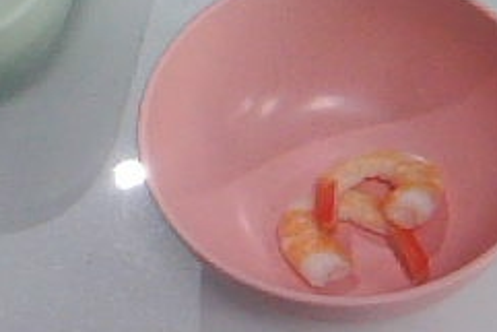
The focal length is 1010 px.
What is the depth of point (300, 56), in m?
0.371
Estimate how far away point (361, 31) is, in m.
0.369
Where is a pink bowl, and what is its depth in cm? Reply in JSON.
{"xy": [316, 64], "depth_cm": 37.4}
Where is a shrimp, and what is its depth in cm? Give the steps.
Location: (312, 250)
Edges: (282, 216), (338, 280)
Size in pixels = sqrt((338 - 282)^2 + (280 - 216)^2) = 85 px
Real size: about 3.0 cm
Depth = focal length * real size / size in pixels = 1010 * 3.0 / 85 = 35.6 cm
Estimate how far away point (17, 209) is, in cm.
38.3
